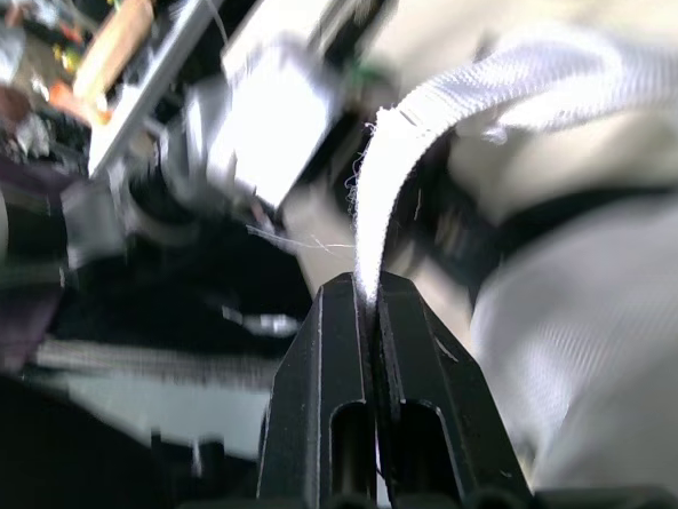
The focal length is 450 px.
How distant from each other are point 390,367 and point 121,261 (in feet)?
0.961

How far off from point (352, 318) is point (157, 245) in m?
0.271

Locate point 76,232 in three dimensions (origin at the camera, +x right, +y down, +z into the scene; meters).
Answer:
(-0.176, -0.015, 0.295)

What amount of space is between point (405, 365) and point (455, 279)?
13.4 cm

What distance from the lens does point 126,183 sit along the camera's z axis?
0.300 metres

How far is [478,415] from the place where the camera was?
6.1 centimetres

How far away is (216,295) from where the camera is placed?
2.742 feet

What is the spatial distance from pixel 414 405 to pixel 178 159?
9.62 inches

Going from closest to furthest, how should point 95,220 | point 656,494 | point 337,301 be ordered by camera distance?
point 656,494 < point 337,301 < point 95,220

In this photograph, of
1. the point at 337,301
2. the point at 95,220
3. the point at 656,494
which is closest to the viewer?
the point at 656,494

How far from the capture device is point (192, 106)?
0.781ft

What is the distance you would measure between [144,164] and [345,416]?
0.912 ft

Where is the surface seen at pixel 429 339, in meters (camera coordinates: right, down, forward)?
(0.014, 0.013, 0.070)

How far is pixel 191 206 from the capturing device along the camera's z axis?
294 mm

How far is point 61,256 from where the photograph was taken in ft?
0.958

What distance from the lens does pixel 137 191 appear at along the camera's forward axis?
0.977 ft

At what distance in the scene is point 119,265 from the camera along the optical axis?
1.021 feet

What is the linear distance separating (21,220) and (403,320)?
29.3cm

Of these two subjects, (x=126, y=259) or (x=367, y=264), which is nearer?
(x=367, y=264)

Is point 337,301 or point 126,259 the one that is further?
point 126,259

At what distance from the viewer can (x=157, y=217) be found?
303 mm

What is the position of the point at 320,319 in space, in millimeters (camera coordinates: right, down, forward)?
(-3, 11, 75)
